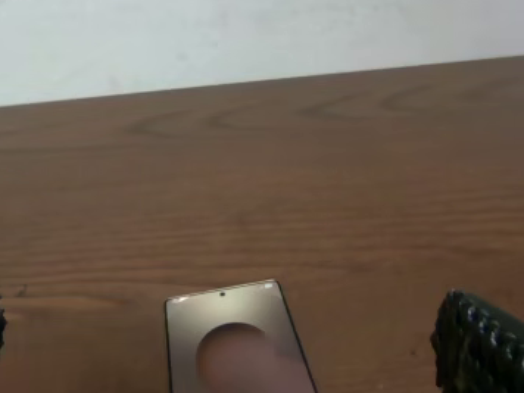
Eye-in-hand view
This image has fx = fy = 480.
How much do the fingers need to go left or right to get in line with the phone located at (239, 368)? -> Right: 1.0 cm
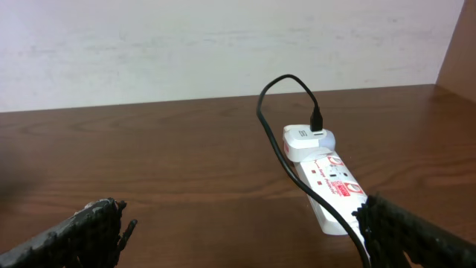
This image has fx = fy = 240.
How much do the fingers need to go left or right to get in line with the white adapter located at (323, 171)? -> Right: 11.3 cm
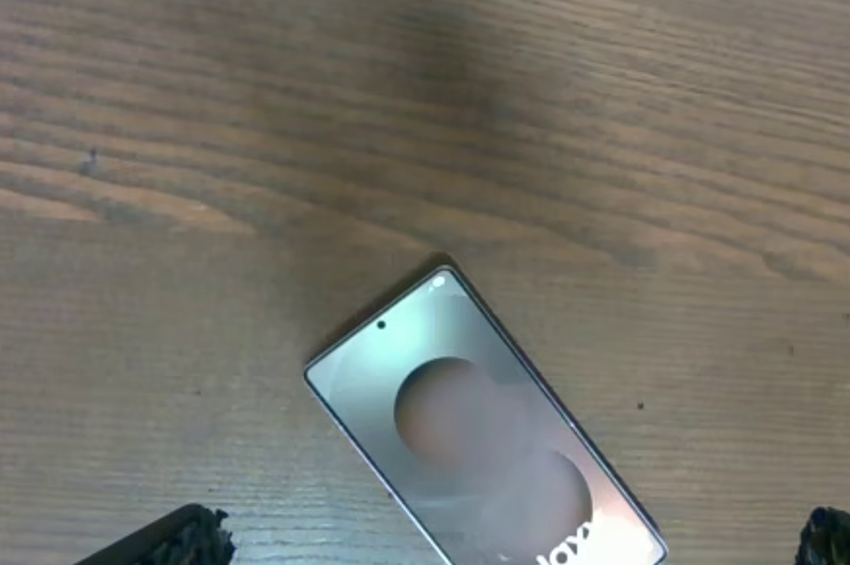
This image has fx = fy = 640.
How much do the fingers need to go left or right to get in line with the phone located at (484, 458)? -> Left: 1.4 cm
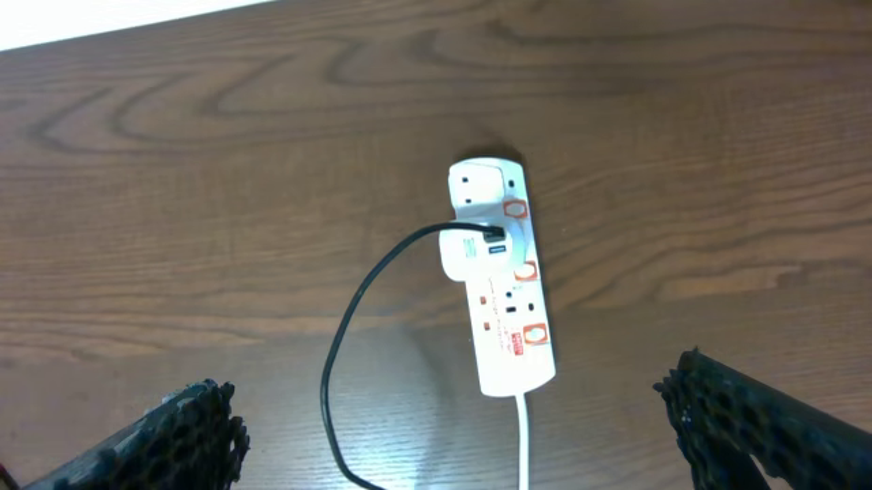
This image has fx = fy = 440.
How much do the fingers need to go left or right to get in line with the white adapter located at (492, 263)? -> Right: 4.7 cm
